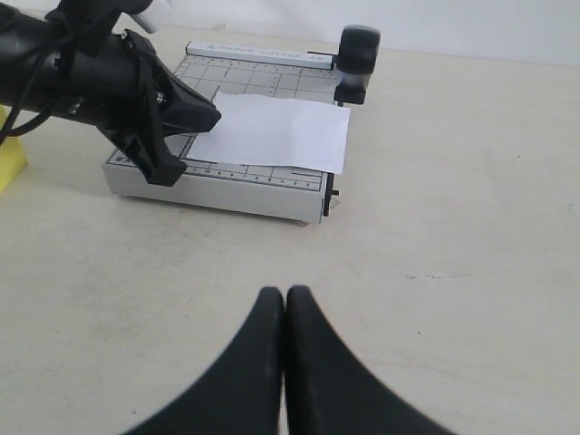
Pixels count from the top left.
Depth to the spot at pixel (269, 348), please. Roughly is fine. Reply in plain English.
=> I'd say 9 centimetres.
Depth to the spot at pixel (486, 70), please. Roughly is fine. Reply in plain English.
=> I'd say 58 centimetres.
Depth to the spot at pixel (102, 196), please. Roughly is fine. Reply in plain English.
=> I'd say 39 centimetres.
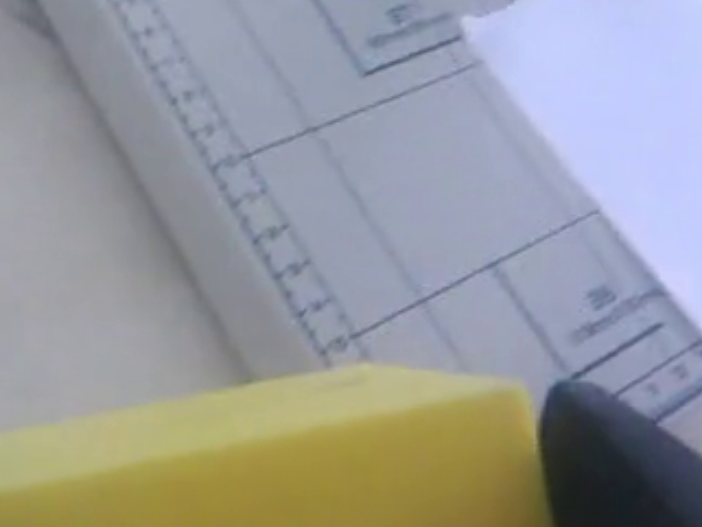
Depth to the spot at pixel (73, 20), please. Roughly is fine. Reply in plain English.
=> I'd say 27 centimetres.
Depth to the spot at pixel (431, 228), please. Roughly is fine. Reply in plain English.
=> I'd say 26 centimetres.
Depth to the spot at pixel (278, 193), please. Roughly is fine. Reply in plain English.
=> I'd say 25 centimetres.
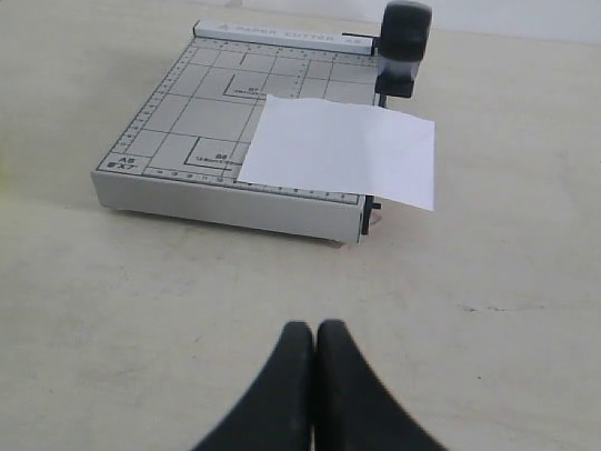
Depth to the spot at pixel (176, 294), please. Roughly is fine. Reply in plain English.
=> I'd say 34 centimetres.
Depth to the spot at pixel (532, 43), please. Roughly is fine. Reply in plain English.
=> I'd say 59 centimetres.
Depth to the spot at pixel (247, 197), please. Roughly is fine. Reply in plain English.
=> I'd say 35 centimetres.
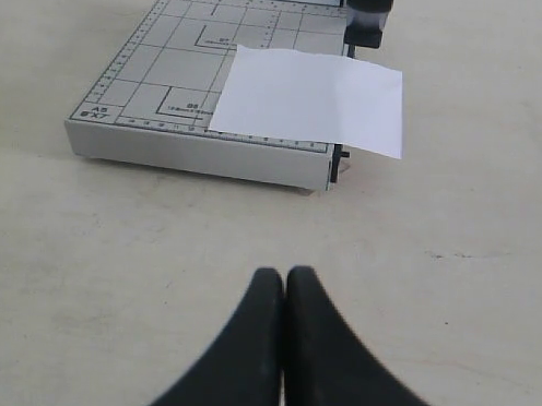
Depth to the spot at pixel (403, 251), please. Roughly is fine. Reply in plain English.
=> I'd say 33 centimetres.
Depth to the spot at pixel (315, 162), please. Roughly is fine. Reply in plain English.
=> I'd say 34 centimetres.
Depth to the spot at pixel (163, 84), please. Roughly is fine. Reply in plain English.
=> I'd say 39 centimetres.
